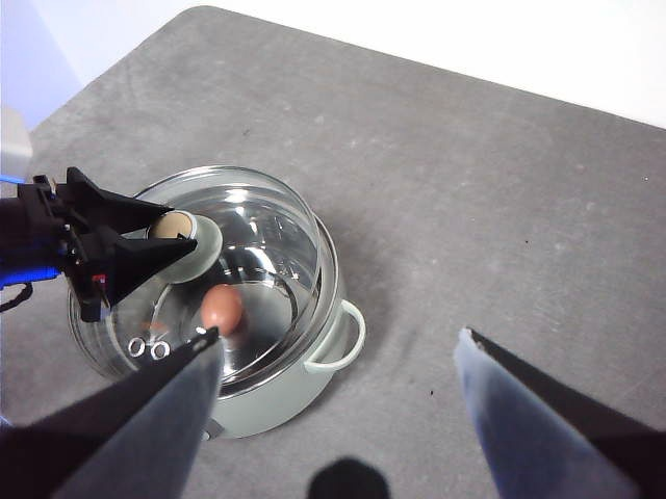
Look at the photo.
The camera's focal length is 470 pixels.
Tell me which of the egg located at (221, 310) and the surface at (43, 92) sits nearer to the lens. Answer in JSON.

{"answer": "egg located at (221, 310)"}

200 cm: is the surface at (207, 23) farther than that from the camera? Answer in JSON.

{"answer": false}

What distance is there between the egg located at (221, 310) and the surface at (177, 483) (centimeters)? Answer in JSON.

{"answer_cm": 39.0}

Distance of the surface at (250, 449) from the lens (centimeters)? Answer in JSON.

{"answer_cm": 48.7}

